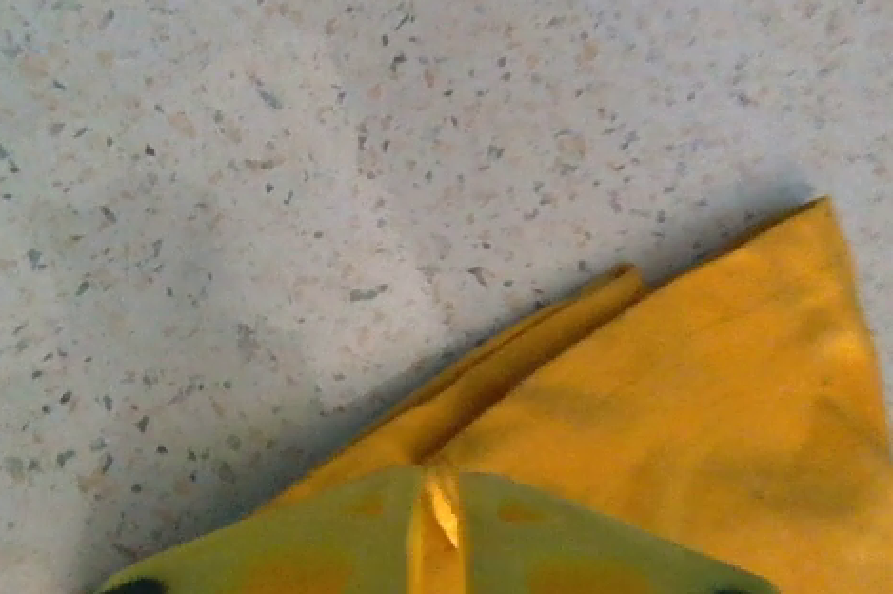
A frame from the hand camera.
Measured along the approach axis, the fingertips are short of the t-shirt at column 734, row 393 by 6.4 centimeters.
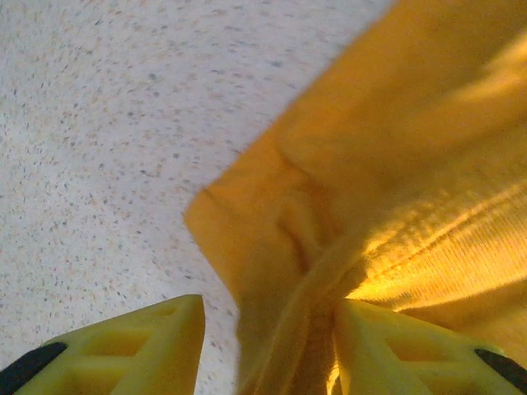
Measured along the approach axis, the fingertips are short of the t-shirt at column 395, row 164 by 5.5 centimeters.
